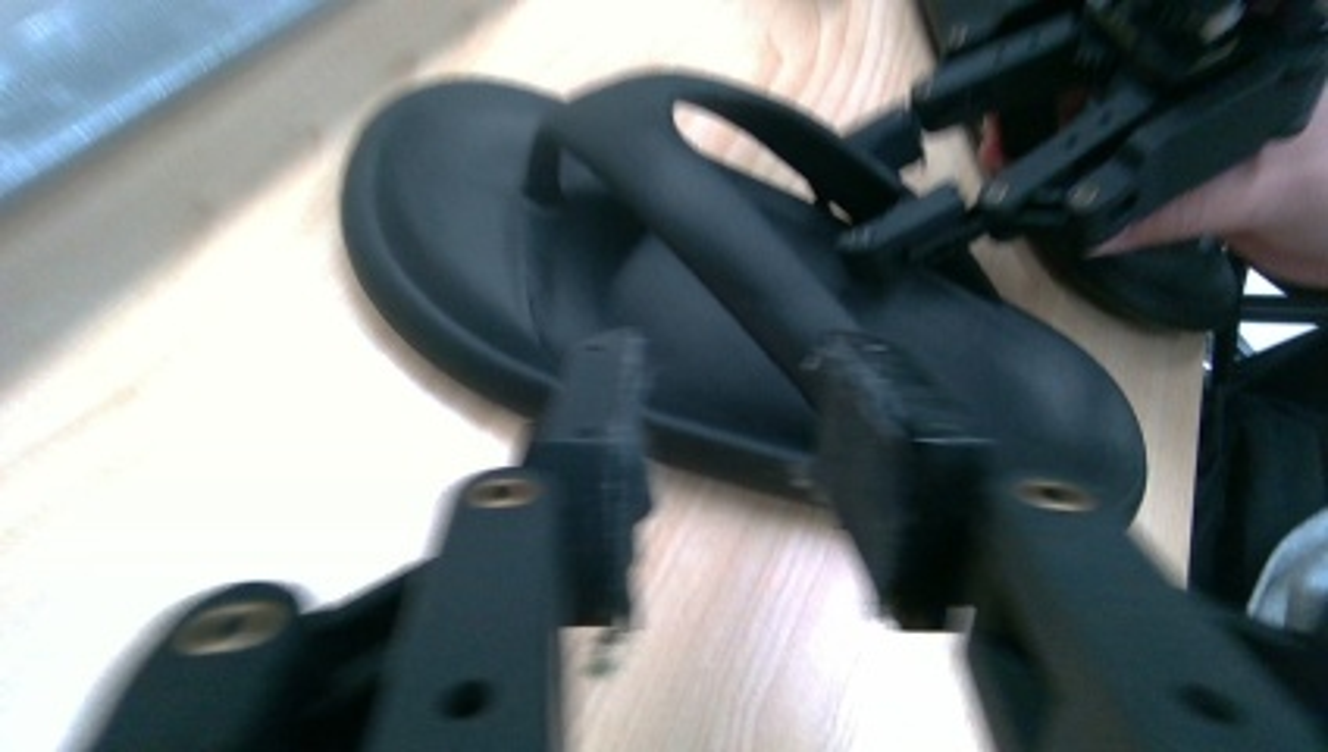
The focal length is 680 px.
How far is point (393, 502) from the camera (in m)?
0.18
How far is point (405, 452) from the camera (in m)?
0.19
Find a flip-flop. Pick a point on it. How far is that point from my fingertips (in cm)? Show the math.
Where the fingertips would meet: pixel (724, 388), depth ≈ 11.2 cm
Flip-flop: pixel (546, 224), depth ≈ 21.2 cm
Ahead = object depth − fingertip depth = 21.2 − 11.2 = 10.0 cm
Right of the fingertips ≈ -4.7 cm
Down from the fingertips ≈ -4.9 cm
Total distance = √(ahead² + right² + down²) = √(10.0² + (-4.7)² + (-4.9)²) = 12.1 cm
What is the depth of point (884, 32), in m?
0.35
